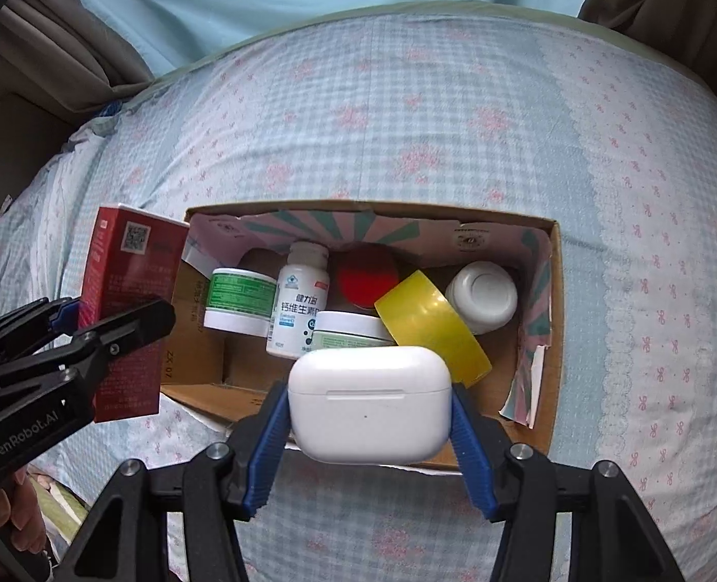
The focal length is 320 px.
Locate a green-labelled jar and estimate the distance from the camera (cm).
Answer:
(241,298), 26.3 cm

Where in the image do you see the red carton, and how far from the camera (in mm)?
(129, 288), 115 mm

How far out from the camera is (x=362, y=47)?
1.234 feet

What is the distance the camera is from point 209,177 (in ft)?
1.297

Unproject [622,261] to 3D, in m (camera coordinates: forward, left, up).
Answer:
(0.237, -0.269, 0.036)

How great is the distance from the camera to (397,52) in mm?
360

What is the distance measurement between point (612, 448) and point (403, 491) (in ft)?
0.712

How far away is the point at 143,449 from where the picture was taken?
13.20 inches

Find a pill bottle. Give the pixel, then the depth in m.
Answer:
[296,298], 0.267 m

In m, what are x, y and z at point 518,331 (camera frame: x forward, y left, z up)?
(0.246, -0.138, -0.033)

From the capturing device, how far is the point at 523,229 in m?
0.193

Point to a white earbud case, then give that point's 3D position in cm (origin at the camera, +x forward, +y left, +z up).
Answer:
[370, 404], at (9.3, -0.4, -3.5)

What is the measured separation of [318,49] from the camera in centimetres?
40.4

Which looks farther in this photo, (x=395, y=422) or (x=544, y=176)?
(x=544, y=176)

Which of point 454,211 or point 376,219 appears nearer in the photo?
point 454,211

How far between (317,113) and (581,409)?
459mm

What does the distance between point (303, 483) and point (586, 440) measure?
28.6 centimetres

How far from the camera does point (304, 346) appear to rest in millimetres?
263

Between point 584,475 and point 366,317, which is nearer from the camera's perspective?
point 584,475

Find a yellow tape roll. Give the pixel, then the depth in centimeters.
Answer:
[429, 327], 19.0 centimeters

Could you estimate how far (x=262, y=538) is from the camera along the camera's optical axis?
0.264m

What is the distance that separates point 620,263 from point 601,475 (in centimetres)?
29.0
